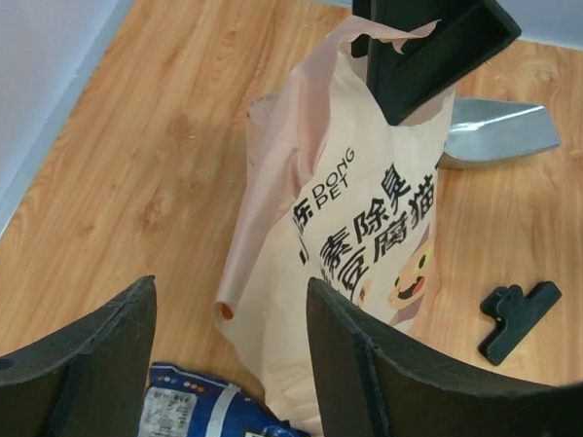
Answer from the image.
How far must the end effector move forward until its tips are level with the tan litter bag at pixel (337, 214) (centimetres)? Approximately 5.5 centimetres
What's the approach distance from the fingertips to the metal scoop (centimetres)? Approximately 28.7 centimetres
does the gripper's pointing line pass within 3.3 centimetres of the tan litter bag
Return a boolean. False
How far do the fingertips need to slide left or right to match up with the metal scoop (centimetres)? Right: 28.7 centimetres
